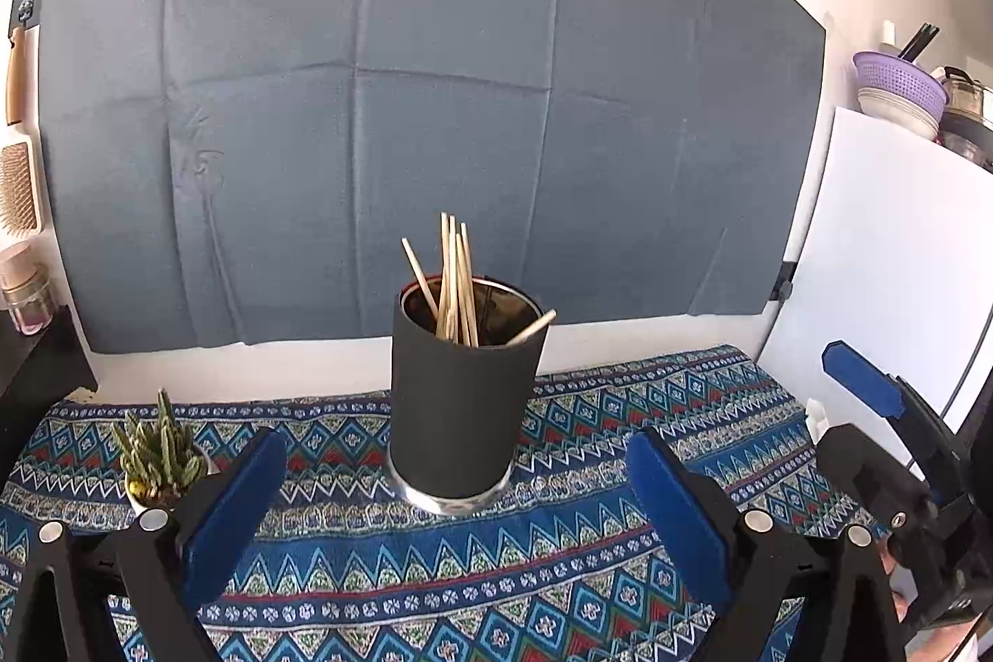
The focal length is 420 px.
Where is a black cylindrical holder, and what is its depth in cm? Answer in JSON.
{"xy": [457, 399], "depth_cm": 26.7}
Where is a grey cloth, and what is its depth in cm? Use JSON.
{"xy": [285, 64], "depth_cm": 33.0}
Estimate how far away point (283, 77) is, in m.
0.336
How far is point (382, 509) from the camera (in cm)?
31.3
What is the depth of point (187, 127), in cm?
33.1
